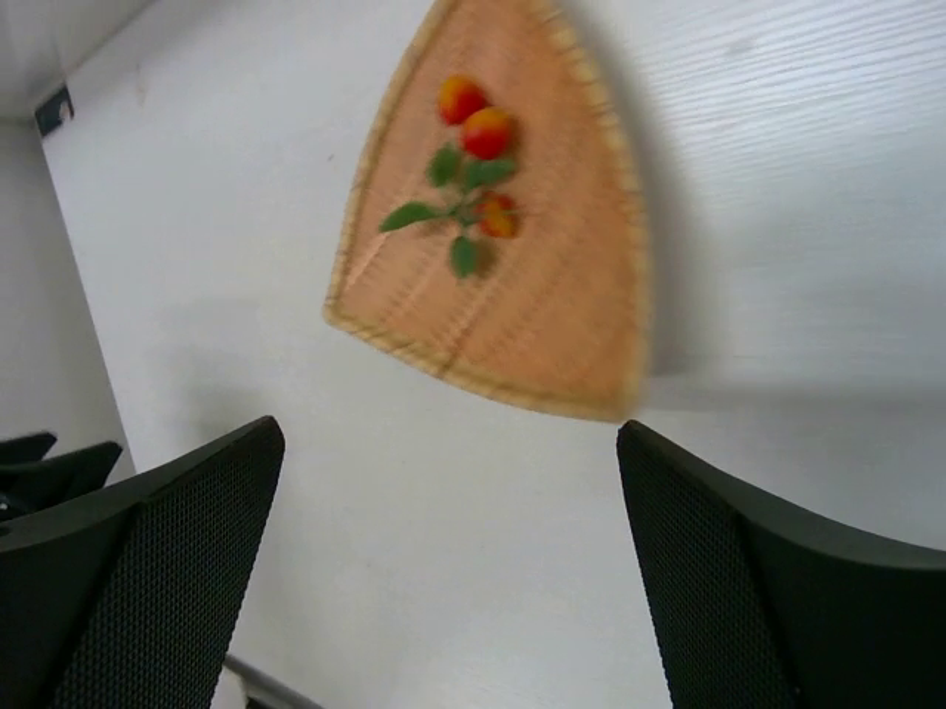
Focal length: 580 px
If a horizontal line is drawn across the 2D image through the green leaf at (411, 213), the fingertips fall below it.
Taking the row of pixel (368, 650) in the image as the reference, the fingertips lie above it.
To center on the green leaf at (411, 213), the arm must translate left.
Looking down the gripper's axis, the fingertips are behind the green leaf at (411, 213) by 21 centimetres.
